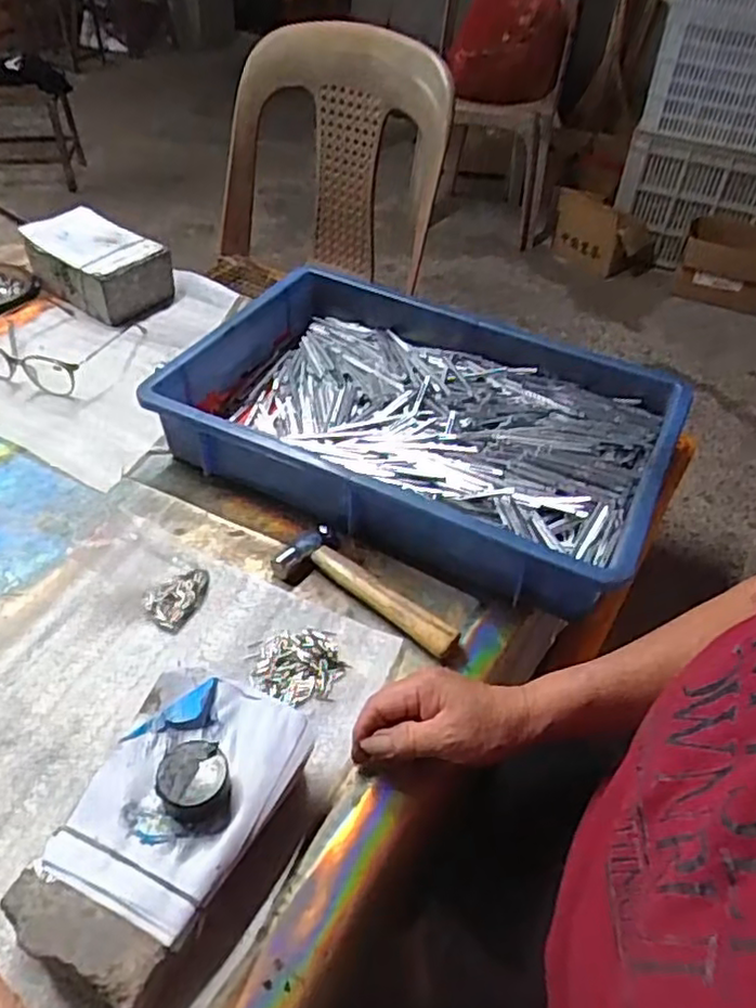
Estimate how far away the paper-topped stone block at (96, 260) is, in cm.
84.8
